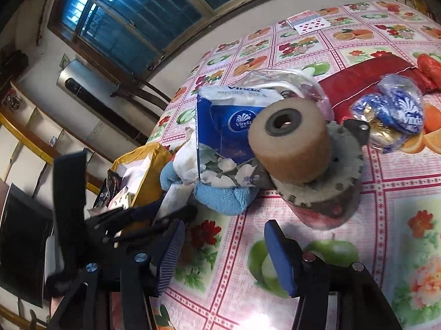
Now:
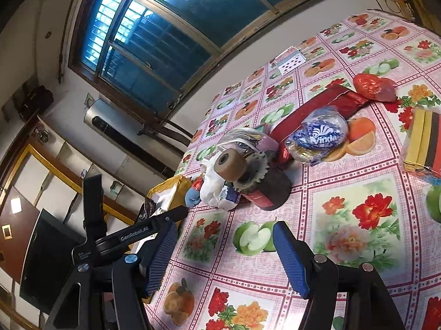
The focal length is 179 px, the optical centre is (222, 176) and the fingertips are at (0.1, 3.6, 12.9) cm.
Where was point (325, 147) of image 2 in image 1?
[410, 131]
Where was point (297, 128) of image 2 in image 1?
[361, 92]
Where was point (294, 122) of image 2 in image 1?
[347, 84]
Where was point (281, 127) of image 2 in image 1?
[327, 86]
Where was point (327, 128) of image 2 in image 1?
[412, 104]
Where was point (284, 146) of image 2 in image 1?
[345, 114]
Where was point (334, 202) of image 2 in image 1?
[422, 219]
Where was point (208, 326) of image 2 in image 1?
out of view
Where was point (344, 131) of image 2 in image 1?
[425, 116]
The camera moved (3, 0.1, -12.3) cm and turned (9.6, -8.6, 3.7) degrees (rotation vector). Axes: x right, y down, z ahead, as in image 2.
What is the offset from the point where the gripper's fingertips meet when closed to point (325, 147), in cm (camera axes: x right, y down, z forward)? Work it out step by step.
Match in image 1: (410, 131)
Lens distortion: too large to triangulate
Depth by eye: about 18.0 cm
Right of the camera: about 11.9 cm
Down from the camera: about -3.4 cm
From the fingertips = (right, down, depth) - fingertips = (11.9, -3.4, 18.0) - (0.1, 3.6, 12.9) = (11.8, -7.0, 5.1) cm
Would closing now pinch that exact spot? no
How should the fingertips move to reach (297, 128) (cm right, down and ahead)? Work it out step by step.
Match in image 1: (361, 92)
Lens distortion: too large to triangulate
Depth by eye: about 22.7 cm
Right of the camera: about 10.5 cm
Down from the camera: about -6.8 cm
From the fingertips = (right, down, depth) - fingertips = (10.5, -6.8, 22.7) - (0.1, 3.6, 12.9) = (10.4, -10.4, 9.8) cm
Would closing now pinch that exact spot? no
